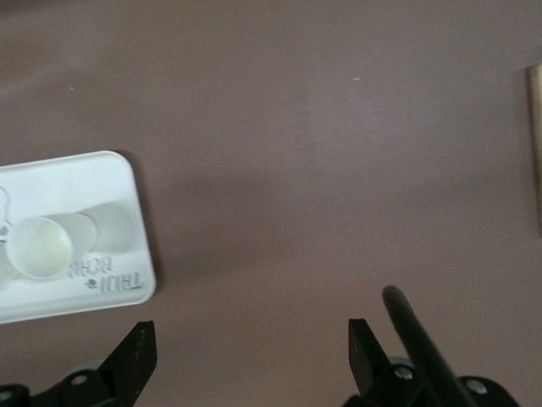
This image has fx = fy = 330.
Input: gripper to the tray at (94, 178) move?? left right up down fwd back
[cm]
Output: left 23.4, up 6.2, forward 30.0
Input: Give the lateral move that would center the gripper on the cup. [cm]
Output: left 28.1
Input: The cup: how far in front of the fingers, along the direction the hand points (cm)?
Output: 25.3
